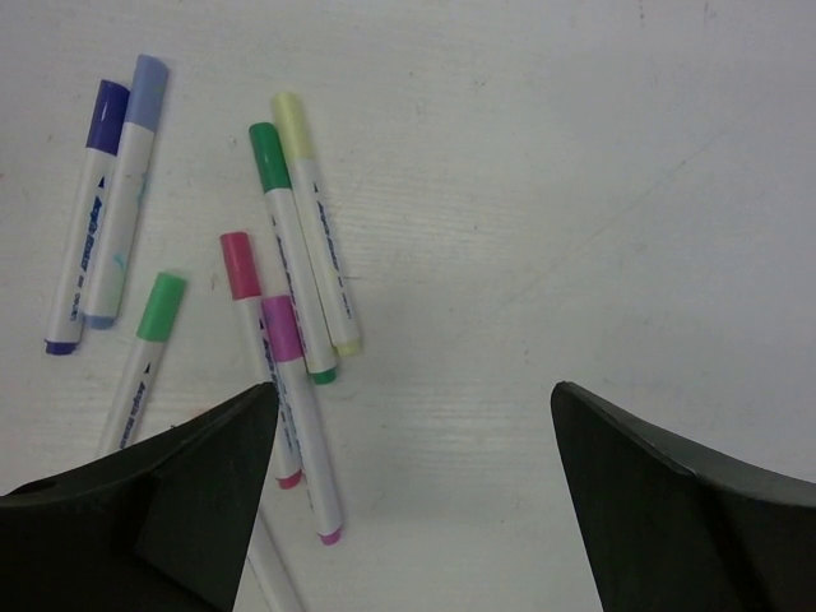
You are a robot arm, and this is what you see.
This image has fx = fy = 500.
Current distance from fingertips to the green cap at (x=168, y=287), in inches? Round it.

That's about 5 in.

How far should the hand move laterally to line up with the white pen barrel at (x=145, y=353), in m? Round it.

Looks like 0.12 m left.

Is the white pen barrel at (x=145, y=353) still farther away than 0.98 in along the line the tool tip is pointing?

yes

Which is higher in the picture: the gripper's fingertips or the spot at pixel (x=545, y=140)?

In the picture, the spot at pixel (x=545, y=140) appears higher than the gripper's fingertips.

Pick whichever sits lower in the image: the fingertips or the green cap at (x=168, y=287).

In the image, the fingertips appear lower than the green cap at (x=168, y=287).

